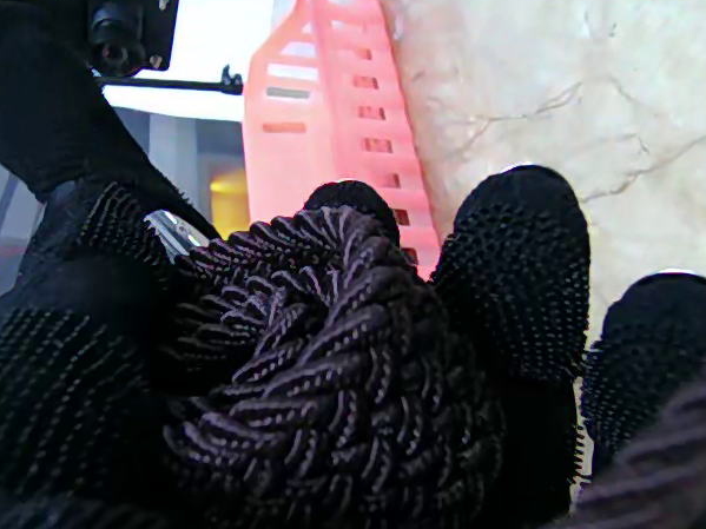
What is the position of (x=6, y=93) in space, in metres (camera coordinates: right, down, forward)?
(-0.067, -0.033, 0.121)

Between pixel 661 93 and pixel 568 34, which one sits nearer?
pixel 661 93

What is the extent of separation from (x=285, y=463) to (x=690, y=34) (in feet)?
0.61

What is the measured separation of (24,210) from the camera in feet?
2.70

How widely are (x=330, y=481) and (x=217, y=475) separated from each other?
13mm

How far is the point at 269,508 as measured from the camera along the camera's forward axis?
7.2cm

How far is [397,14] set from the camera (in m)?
0.41

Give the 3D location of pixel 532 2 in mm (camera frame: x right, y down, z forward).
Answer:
(73, -107, 277)

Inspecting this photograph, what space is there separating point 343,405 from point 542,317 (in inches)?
1.40

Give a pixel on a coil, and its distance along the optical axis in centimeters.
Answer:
(321, 382), 7.7 centimeters

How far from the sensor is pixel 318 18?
0.41 meters

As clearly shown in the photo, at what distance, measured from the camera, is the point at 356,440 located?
0.07 metres

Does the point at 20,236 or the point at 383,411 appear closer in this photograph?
the point at 383,411

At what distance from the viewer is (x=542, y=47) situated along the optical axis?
26.9 cm

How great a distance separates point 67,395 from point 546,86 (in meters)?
0.24

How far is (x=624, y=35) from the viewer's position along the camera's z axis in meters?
0.23

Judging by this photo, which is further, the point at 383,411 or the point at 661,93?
the point at 661,93

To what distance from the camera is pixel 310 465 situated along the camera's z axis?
7.3cm
